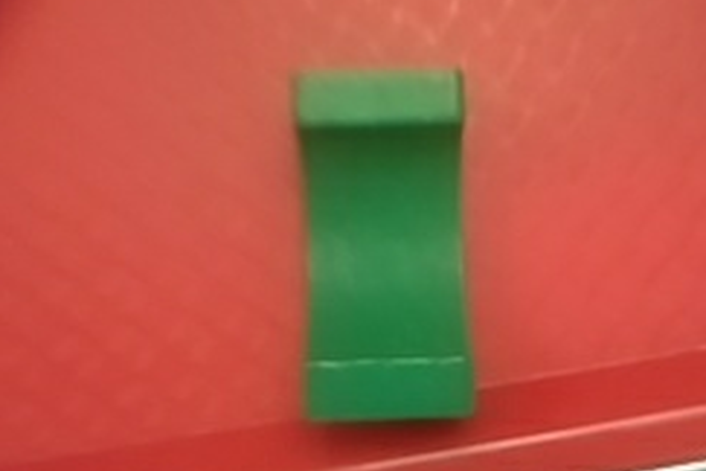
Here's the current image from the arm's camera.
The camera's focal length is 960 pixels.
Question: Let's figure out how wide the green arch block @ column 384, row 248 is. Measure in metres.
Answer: I'd put it at 0.029 m.

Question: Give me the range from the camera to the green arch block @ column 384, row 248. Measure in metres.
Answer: 0.179 m, roughly.

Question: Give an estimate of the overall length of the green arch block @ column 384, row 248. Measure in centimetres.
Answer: Looks like 6.2 cm.

